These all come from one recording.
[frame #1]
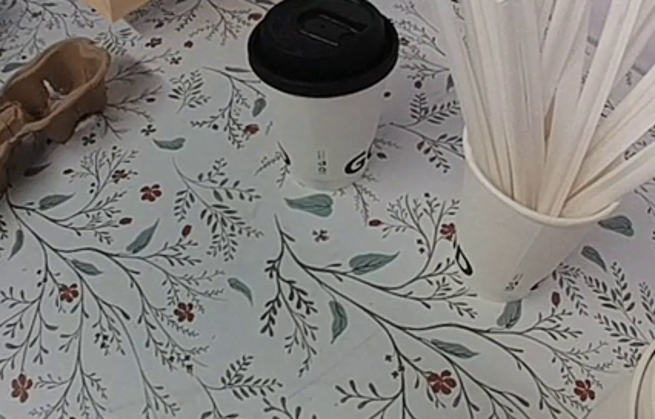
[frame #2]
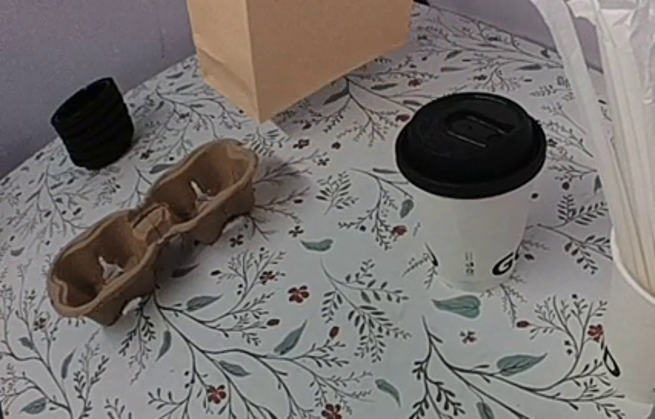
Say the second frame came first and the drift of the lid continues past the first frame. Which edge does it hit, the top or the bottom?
The top.
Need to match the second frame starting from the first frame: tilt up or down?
Up.
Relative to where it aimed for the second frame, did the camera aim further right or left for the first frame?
Right.
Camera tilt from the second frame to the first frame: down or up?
Down.
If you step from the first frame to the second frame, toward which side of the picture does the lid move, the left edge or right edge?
Right edge.
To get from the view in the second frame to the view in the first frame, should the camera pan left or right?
Right.
